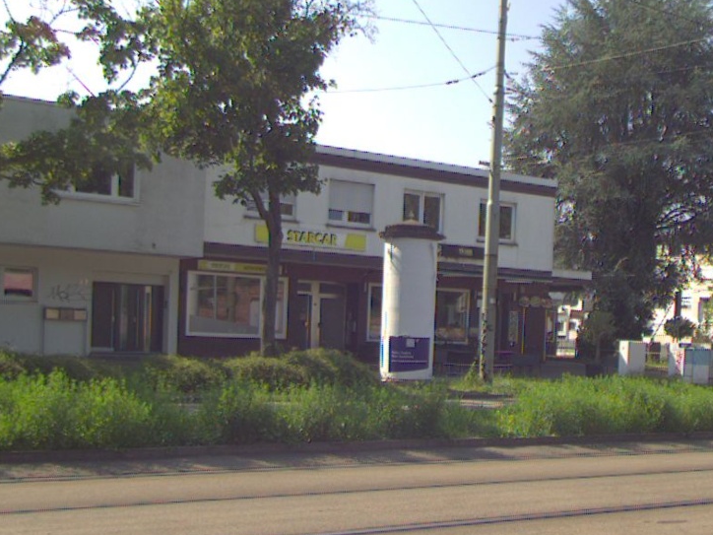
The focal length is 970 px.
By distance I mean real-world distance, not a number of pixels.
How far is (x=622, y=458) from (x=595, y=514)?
3.73 meters

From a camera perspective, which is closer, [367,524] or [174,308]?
[367,524]

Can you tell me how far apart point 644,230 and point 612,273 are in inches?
129

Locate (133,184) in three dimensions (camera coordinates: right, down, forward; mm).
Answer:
(-6397, -2249, 28367)

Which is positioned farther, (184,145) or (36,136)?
(184,145)

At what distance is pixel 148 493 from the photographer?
816 cm

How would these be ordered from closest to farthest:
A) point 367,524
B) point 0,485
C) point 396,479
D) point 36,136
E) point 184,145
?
1. point 367,524
2. point 0,485
3. point 396,479
4. point 36,136
5. point 184,145

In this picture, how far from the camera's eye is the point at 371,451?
11.1m

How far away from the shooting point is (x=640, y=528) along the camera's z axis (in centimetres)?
750

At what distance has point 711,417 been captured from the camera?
607 inches

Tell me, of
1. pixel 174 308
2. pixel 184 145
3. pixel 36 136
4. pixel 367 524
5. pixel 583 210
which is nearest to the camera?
pixel 367 524

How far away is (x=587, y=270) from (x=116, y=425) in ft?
126

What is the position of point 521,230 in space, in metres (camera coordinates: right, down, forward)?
(6.10, -1.30, 35.97)

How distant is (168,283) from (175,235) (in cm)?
240

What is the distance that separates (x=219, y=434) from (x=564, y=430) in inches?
207

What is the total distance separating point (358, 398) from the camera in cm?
1296

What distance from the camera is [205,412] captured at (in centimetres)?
1121

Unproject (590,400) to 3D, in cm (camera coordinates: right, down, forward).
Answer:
(348, 189, 1419)

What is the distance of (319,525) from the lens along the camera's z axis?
23.6 ft

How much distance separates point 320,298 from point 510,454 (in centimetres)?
2374

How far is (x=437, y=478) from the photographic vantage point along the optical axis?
952 centimetres

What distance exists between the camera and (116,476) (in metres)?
8.80

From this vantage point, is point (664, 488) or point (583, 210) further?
point (583, 210)
